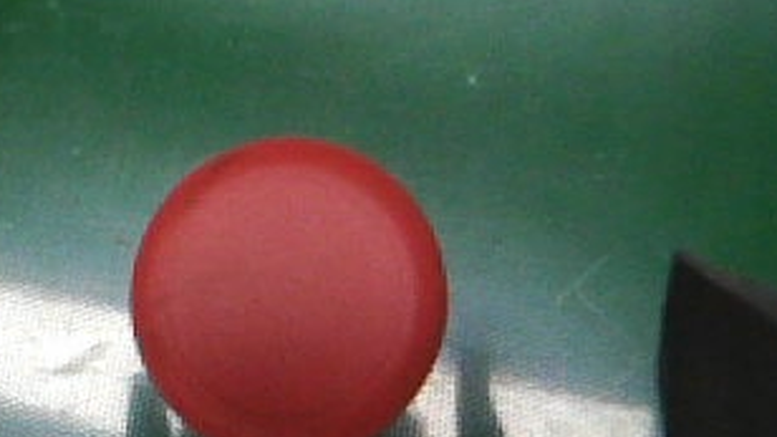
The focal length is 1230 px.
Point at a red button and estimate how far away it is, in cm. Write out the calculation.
Pixel: (288, 271)
Edge pixels: (132, 300), (445, 300)
Apparent size = 445 - 132 = 313 px
Real size ≈ 3.7 cm
Distance from the camera = focal length · real size / apparent size = 1230 · 3.7 / 313 = 14.5 cm
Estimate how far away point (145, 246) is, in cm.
15.0
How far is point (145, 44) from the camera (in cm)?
23.3
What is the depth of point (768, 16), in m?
0.229
